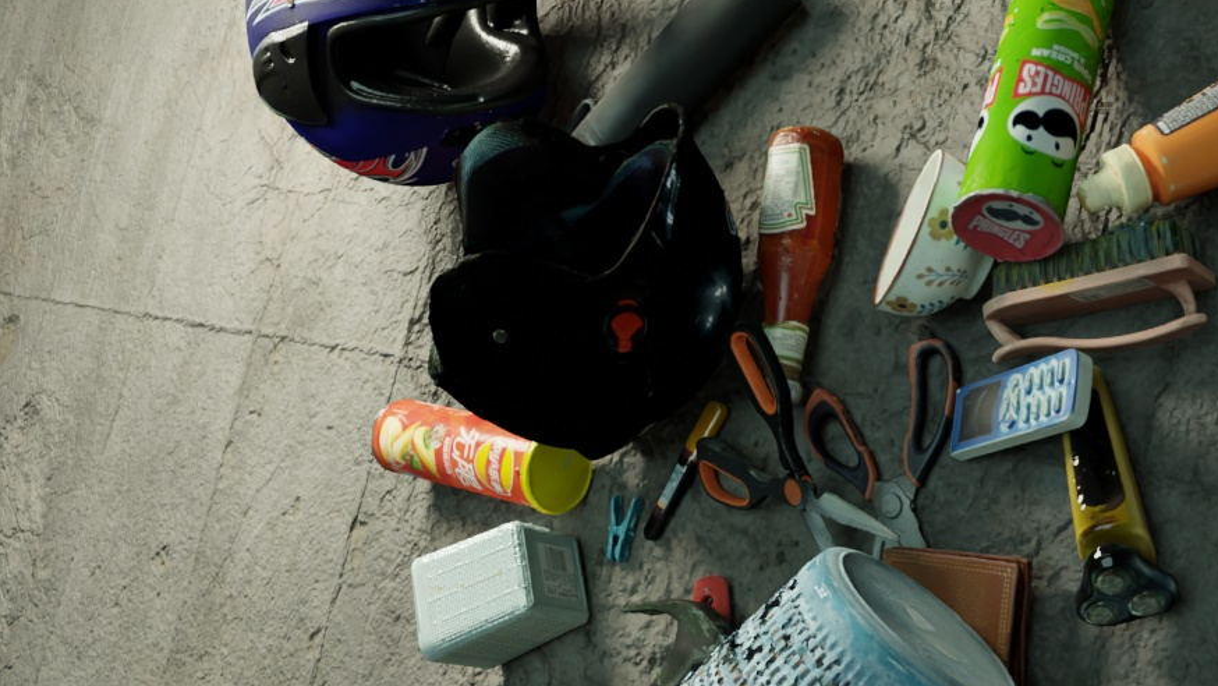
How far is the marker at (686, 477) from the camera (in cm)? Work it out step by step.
Edges: (722, 402), (645, 539)
Real size across the line of sight ≈ 12.2 cm
Size in the image = √((722 - 645)² + (539 - 402)²) = 157 px
Focal length ≈ 1280 px
Depth = focal length × real size / size in the image = 1280 × 12.2 / 157 = 99.5 cm
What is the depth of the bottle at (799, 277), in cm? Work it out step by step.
Edges: (835, 136), (796, 401)
Real size across the line of sight ≈ 20.0 cm
Size in the image = √((835 - 796)² + (401 - 136)²) = 268 px
Depth = focal length × real size / size in the image = 1280 × 20.0 / 268 = 95.5 cm
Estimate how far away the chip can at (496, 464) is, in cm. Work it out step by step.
Edges: (373, 424), (590, 484)
Real size across the line of sight ≈ 19.4 cm
Size in the image = √((590 - 373)² + (484 - 424)²) = 225 px
Depth = focal length × real size / size in the image = 1280 × 19.4 / 225 = 110.4 cm
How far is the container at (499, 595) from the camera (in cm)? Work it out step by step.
Edges: (412, 595), (587, 595)
Real size across the line of sight ≈ 14.2 cm
Size in the image = 587 - 412 = 175 px
Depth = focal length × real size / size in the image = 1280 × 14.2 / 175 = 103.9 cm
